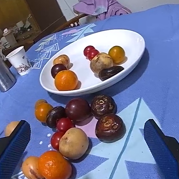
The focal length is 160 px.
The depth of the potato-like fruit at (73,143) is 19.3 centimeters.
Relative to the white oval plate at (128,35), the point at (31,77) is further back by 9.7 centimeters.
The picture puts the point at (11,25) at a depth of 137.3 centimeters.
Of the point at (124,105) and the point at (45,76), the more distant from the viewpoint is the point at (45,76).
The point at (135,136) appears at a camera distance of 20.4 centimeters.
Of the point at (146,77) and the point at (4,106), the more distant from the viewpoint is the point at (4,106).
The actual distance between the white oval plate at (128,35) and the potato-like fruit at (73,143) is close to 30.2 centimeters.
